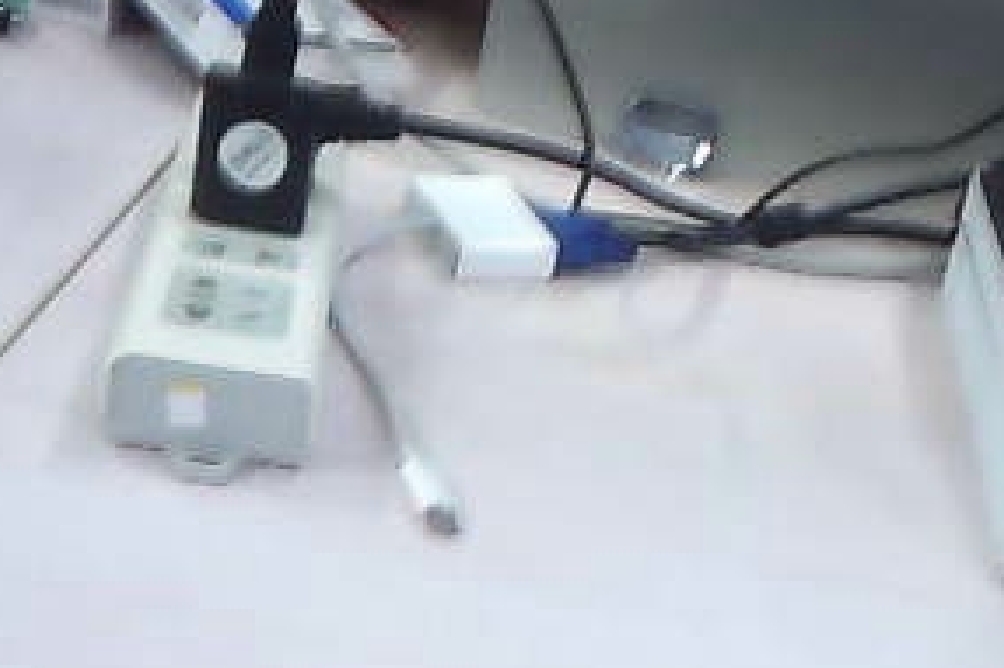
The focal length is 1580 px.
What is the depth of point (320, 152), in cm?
50.6
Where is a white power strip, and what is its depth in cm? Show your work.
Pixel: (222, 334)
Edge pixels: (128, 297), (325, 327)
Apparent span = √((325 − 128)² + (327 − 297)²) = 199 px
Actual span ≈ 5.5 cm
Distance = focal length × actual span ÷ apparent span = 1580 × 5.5 ÷ 199 = 43.7 cm
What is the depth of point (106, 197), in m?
0.57
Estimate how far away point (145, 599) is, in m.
0.39
